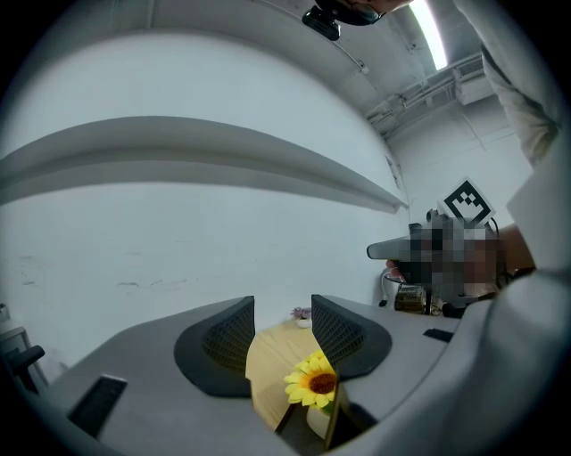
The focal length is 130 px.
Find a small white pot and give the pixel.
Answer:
[317,421]

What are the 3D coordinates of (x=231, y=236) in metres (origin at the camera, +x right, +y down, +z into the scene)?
(-0.200, 0.028, 0.480)

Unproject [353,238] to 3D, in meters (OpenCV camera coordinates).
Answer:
(0.506, 0.069, 0.924)

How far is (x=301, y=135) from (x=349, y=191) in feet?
2.162

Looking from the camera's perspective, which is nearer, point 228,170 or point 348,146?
point 228,170

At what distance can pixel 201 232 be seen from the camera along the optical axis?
42.3 centimetres

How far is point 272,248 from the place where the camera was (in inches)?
22.10

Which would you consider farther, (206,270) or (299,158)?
(299,158)

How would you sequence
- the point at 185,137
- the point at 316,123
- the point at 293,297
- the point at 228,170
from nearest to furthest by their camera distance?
the point at 185,137 < the point at 228,170 < the point at 293,297 < the point at 316,123

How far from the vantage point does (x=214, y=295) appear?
40.8 cm

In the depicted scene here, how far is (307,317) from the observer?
46.1 cm

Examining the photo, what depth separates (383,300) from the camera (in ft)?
3.441

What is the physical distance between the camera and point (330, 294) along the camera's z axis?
27.53 inches

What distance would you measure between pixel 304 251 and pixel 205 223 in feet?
1.495

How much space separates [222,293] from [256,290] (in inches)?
5.09

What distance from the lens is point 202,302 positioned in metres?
0.380

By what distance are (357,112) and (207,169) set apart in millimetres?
2415

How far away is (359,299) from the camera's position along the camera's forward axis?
33.66 inches
